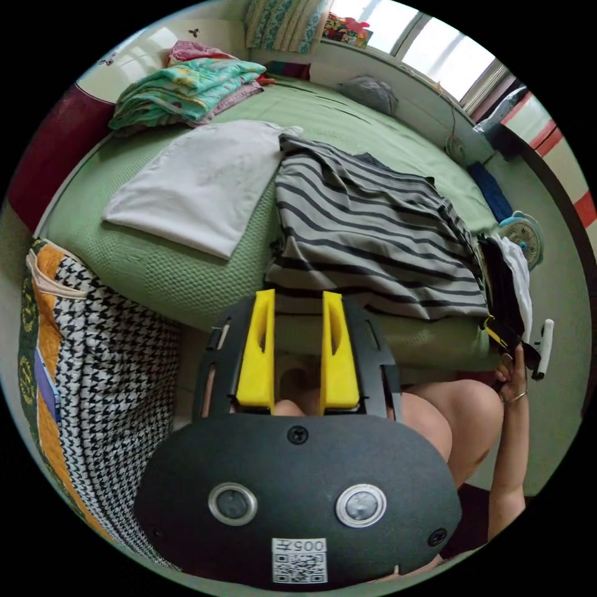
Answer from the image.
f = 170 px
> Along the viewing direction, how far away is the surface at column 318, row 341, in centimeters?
Maybe 24.7 centimeters.
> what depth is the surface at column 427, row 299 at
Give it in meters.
The surface at column 427, row 299 sits about 0.262 meters away.
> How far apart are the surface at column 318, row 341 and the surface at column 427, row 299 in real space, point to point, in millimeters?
210 millimeters or so.
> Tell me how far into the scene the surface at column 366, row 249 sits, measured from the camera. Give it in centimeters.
Roughly 25.0 centimeters from the viewpoint.
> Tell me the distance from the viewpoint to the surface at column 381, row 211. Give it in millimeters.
Maybe 293 millimeters.
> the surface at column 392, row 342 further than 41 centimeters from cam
No
